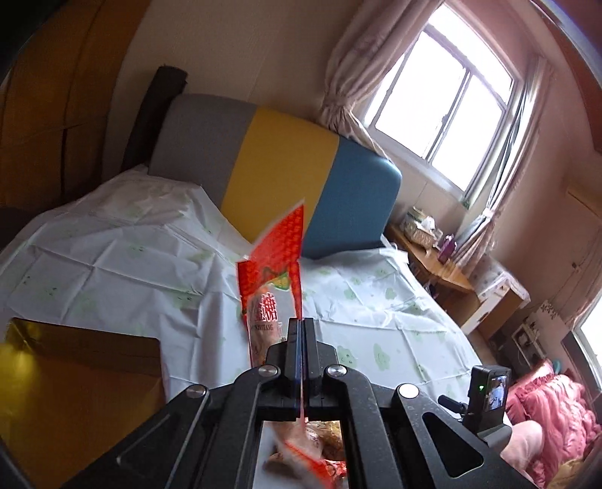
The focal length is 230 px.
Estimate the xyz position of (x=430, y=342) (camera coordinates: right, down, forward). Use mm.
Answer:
(383, 233, 569)

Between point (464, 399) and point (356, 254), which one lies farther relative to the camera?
point (356, 254)

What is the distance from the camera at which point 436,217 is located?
1.46 metres

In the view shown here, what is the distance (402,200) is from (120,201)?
1463 millimetres

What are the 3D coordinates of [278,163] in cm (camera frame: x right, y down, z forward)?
(-8.1, -39.4, 86.3)

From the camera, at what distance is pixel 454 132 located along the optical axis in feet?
3.77

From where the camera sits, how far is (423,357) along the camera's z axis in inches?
19.88

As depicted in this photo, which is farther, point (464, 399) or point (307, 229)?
point (307, 229)

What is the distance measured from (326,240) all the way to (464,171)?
1.31 meters

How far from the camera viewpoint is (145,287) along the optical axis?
1.142ft

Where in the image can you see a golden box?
[75, 395]

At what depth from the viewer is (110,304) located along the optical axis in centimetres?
28.6

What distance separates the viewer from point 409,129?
1155 millimetres

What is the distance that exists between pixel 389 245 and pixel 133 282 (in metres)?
1.06

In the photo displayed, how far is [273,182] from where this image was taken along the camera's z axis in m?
0.89

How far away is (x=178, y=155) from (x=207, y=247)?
534 millimetres

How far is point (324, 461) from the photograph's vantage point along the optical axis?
0.22 meters

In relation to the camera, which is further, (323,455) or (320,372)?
(323,455)
